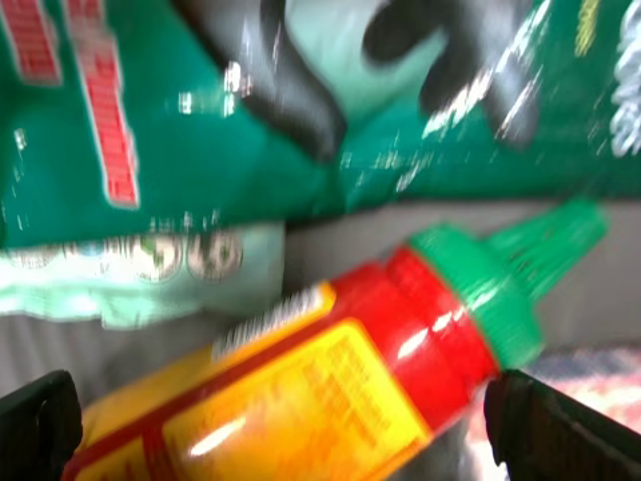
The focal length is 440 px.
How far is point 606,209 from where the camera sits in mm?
129

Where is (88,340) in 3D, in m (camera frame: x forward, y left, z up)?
(0.131, 0.073, -0.031)

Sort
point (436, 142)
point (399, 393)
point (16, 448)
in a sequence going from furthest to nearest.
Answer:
point (436, 142) → point (399, 393) → point (16, 448)

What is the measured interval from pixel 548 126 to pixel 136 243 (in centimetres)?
11.0

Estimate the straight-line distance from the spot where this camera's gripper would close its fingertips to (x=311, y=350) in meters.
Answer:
0.011

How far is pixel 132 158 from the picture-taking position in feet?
0.307

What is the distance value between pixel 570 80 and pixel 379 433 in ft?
0.318

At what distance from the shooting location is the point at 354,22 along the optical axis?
9.5cm

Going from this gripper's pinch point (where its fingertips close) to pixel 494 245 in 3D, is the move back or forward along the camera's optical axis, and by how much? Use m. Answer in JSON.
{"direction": "forward", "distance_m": 0.020}

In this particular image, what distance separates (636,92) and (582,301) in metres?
0.058

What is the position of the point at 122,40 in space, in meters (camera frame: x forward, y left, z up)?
(0.080, 0.038, 0.038)

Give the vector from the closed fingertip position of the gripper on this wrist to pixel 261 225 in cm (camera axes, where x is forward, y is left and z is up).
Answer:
(2.0, 0.8, 3.8)

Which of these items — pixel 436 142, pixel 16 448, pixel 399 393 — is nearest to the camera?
pixel 16 448

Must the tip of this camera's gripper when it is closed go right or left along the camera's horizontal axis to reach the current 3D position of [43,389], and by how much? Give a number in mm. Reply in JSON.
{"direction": "left", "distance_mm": 46}

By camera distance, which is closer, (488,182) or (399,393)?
(399,393)

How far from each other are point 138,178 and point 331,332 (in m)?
0.056

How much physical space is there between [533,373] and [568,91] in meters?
0.074

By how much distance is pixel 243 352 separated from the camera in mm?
99

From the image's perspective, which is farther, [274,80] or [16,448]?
[274,80]

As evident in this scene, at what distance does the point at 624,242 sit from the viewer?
130mm

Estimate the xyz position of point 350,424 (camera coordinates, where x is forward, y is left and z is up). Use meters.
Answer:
(0.092, -0.006, -0.039)

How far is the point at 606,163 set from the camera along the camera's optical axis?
0.120m

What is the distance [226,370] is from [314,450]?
0.084 ft

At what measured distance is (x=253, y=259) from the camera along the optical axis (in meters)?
0.117

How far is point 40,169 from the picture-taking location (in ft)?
0.292

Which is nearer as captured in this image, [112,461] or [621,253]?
[112,461]

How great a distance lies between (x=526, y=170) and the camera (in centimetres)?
11.9
